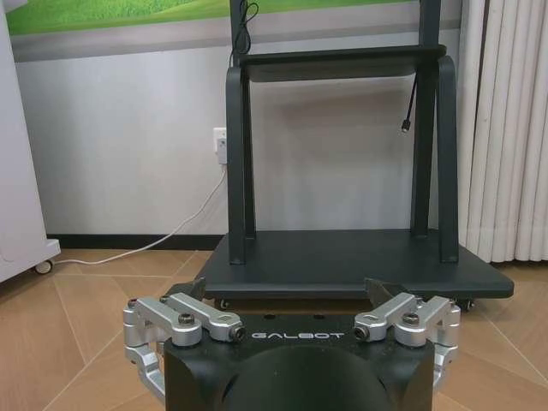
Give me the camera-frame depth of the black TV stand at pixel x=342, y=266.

Maybe 81.9 centimeters.

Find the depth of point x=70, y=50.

About 113.4 centimeters from the camera.

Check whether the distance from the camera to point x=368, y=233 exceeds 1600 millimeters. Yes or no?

no

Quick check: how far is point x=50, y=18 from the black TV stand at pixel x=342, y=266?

Somewhere around 124.4 centimeters.

